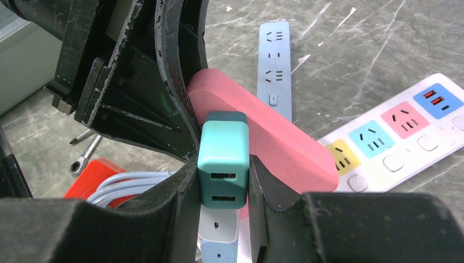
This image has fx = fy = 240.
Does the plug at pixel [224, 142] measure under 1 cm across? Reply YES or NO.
NO

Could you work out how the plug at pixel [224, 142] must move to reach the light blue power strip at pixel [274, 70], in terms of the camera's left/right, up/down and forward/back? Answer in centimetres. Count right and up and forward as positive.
(5.7, 8.4, 19.1)

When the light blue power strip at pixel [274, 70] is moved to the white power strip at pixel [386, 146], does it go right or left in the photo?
right

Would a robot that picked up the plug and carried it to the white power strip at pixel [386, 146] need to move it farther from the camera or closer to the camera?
farther

